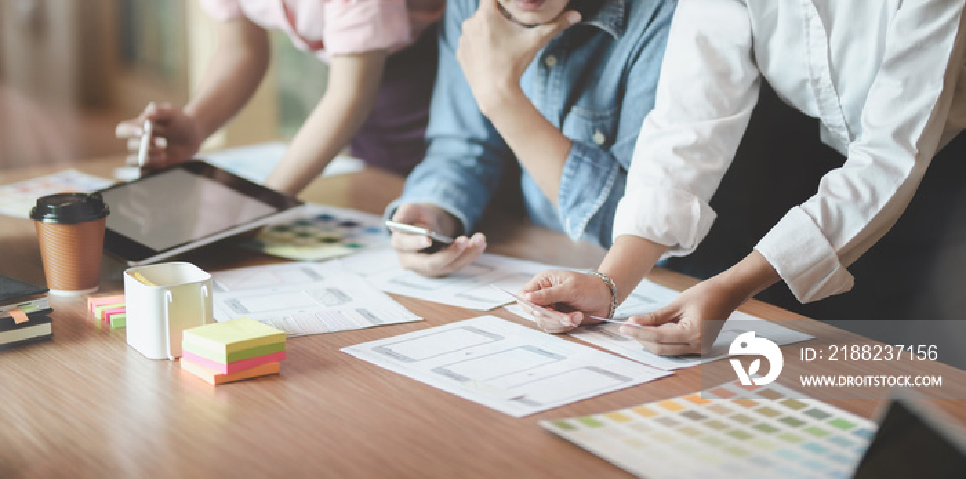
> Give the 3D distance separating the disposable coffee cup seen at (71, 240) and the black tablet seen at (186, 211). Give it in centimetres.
About 20.8 cm.
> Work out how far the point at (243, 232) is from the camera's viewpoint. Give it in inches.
About 64.2 in.
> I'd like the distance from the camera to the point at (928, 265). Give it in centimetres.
About 161.5 cm.
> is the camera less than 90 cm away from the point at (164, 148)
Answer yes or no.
No.
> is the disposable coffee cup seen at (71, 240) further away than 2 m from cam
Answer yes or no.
No.
